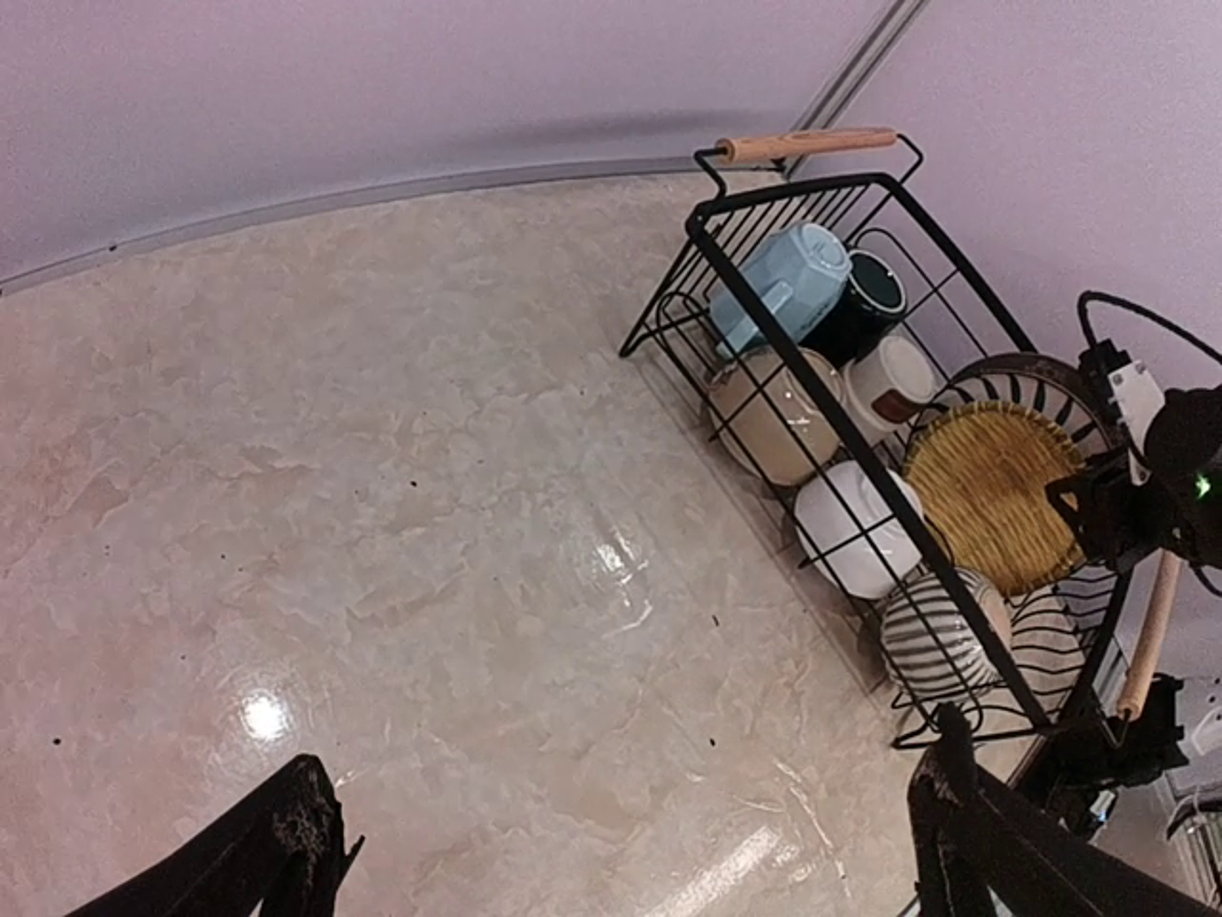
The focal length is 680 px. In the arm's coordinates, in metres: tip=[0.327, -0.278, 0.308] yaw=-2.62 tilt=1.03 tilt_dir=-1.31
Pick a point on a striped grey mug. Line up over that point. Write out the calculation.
Striped grey mug: at (940, 629)
Where the gripper would land: (413, 802)
Gap right in the image ≈ 0.320 m
Gap up in the image ≈ 0.100 m
Image right, in the arm's axes = (cos(yaw), sin(yaw)) = (cos(-2.62), sin(-2.62)) = (-0.867, -0.498)
Image up, in the arm's axes = (-sin(yaw), cos(yaw)) = (0.498, -0.867)
Move = gap right · image right + gap up · image up = 0.320 · (-0.867, -0.498) + 0.100 · (0.498, -0.867) = (-0.228, -0.246) m
Target = tip + move = (0.327, -0.278) + (-0.228, -0.246) = (0.099, -0.524) m
Length of the move = √((-0.228)² + (-0.246)²) = 0.335 m
Lined up before the move (within 0.02 m)? 0.335 ≥ 0.02, so no
